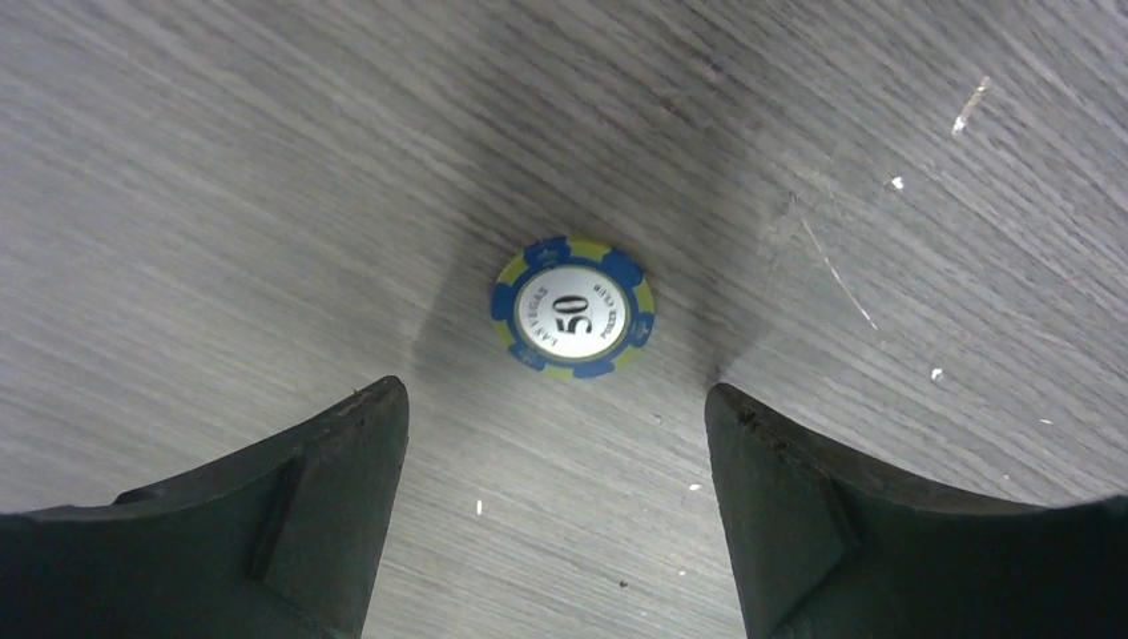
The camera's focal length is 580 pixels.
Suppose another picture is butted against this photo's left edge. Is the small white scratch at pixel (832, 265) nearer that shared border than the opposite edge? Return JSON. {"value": "no"}
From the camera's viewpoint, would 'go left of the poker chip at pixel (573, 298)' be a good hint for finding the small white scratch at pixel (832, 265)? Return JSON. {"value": "no"}
